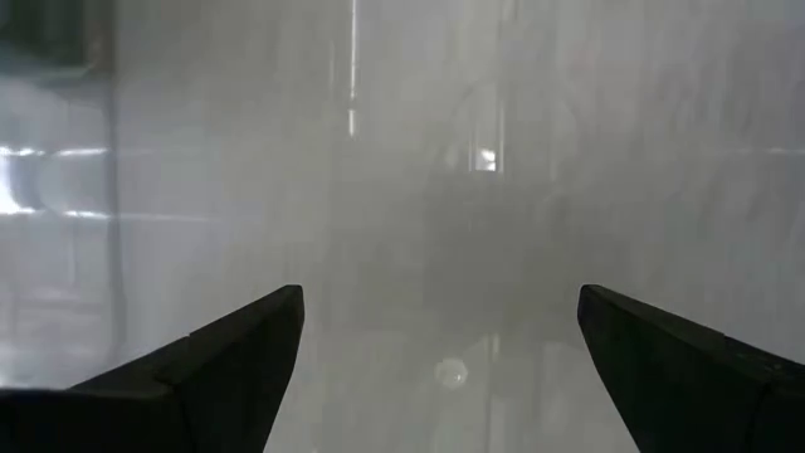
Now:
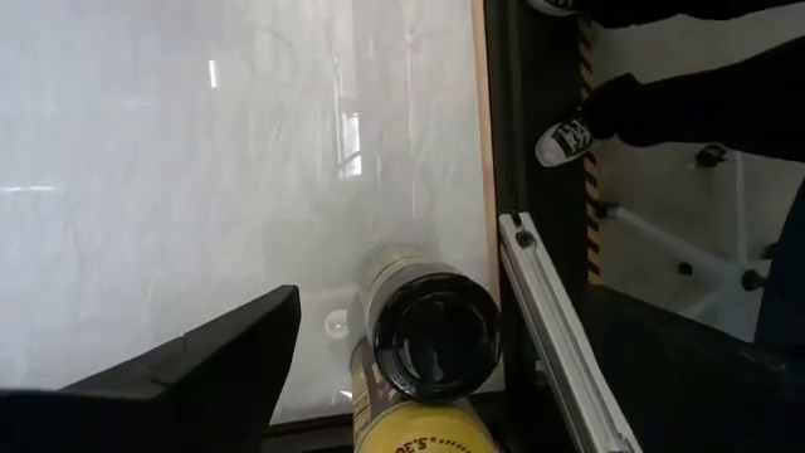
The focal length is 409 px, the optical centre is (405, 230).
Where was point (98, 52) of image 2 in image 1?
out of view
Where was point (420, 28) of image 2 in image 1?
out of view
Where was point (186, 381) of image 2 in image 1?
on the gripper
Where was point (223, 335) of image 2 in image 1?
on the gripper
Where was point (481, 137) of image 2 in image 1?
out of view
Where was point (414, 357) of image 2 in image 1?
out of view
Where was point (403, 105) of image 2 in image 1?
out of view
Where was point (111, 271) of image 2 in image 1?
out of view
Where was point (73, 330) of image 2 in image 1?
out of view
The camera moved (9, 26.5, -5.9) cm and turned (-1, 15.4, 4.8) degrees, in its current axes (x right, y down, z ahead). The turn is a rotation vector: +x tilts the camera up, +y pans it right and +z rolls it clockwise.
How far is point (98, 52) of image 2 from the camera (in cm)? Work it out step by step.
Match in image 1: out of view, so can't triangulate
Depth ≈ 20.6 cm
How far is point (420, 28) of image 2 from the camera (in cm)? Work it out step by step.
Match in image 1: out of view, so can't triangulate
Depth ≈ 23.2 cm
